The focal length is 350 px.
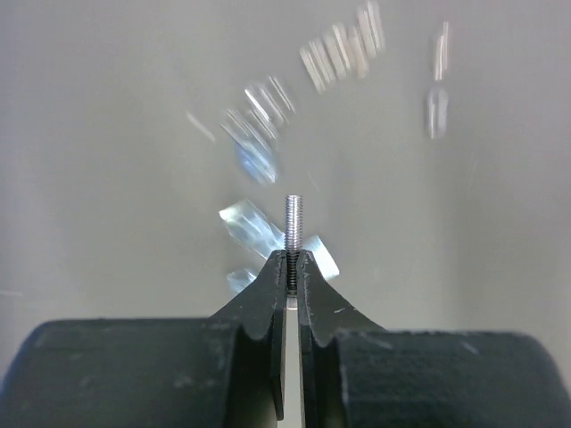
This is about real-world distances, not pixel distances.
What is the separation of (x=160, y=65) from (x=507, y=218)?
267mm

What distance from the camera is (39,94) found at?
21.5 cm

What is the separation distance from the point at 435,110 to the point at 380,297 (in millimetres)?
139

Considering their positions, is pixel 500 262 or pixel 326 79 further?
pixel 500 262

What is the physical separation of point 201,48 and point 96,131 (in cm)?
8.6

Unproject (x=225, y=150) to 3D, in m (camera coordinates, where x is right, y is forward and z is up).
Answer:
(-0.043, 0.230, 0.043)

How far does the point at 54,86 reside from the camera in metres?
0.216

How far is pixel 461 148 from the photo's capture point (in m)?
0.251

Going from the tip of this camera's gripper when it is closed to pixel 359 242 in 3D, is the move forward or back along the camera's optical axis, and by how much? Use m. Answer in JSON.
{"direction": "forward", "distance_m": 0.095}

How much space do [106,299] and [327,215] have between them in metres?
0.156

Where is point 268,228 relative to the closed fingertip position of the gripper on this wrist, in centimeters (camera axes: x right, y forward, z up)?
(-1.5, 8.6, 1.0)

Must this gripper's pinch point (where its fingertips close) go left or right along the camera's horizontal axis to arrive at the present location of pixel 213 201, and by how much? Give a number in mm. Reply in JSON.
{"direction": "left", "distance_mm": 51}

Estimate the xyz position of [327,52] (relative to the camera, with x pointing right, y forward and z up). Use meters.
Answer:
(0.026, 0.236, 0.111)

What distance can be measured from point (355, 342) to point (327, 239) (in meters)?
0.210

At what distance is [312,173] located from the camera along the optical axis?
238 mm

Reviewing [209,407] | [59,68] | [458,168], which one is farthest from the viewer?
[458,168]

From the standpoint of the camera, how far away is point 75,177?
0.219 metres

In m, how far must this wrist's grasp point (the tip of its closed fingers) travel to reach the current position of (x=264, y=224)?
0.088

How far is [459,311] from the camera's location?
0.256 meters

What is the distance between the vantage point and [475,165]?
25.3 centimetres

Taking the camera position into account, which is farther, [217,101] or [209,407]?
[217,101]

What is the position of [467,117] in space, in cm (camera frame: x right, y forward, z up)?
(12.9, 25.0, 7.1)

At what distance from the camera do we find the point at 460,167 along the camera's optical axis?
25.1 centimetres

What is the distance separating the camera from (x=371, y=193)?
24.4 cm

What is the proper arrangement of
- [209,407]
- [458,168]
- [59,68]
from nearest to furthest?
[209,407], [59,68], [458,168]

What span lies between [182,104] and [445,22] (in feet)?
0.634

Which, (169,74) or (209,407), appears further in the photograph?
(169,74)
